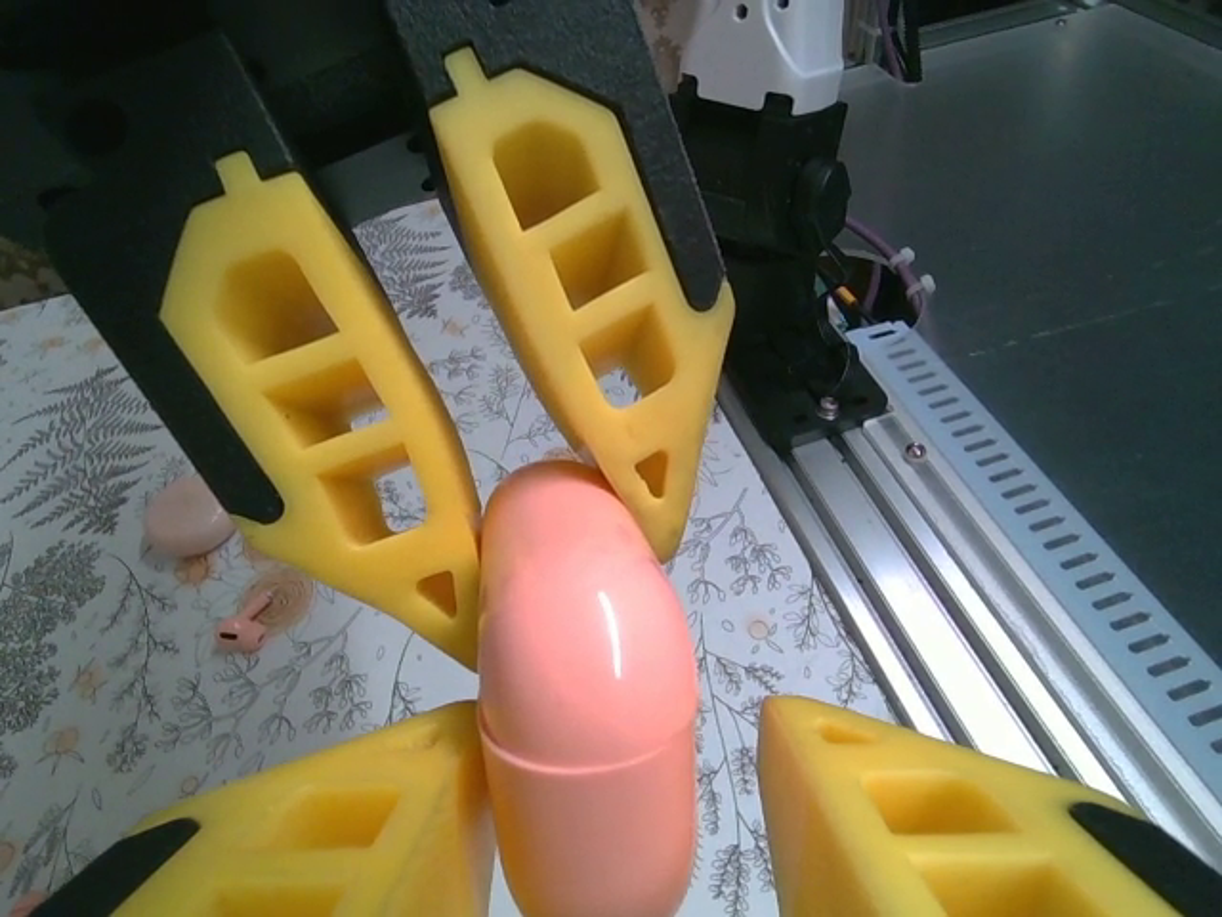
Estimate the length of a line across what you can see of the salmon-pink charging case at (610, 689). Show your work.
True span ≈ 2.1 cm
Edge pixels: (480, 689), (697, 689)
Apparent span = 697 − 480 = 217 px
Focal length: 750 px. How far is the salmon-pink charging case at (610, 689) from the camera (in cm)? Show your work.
Distance from the camera = focal length × true span ÷ apparent span = 750 × 2.1 ÷ 217 = 7.3 cm
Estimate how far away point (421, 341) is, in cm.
49.1
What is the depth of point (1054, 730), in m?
0.29
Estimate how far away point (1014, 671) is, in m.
0.31
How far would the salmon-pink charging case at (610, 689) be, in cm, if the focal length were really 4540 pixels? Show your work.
Distance from the camera = focal length × true span ÷ apparent span = 4540 × 2.1 ÷ 217 = 43.9 cm
